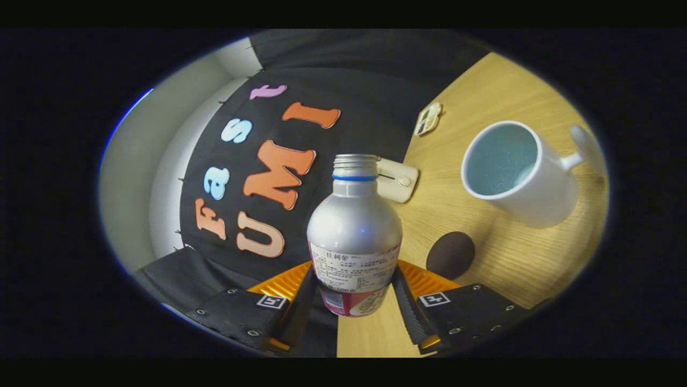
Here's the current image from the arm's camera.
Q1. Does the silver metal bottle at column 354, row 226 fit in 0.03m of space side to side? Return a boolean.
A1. False

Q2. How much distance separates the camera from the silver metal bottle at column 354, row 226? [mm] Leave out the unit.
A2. 97

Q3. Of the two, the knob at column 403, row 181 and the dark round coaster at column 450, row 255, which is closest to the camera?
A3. dark round coaster

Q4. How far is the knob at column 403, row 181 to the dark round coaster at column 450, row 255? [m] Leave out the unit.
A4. 0.268

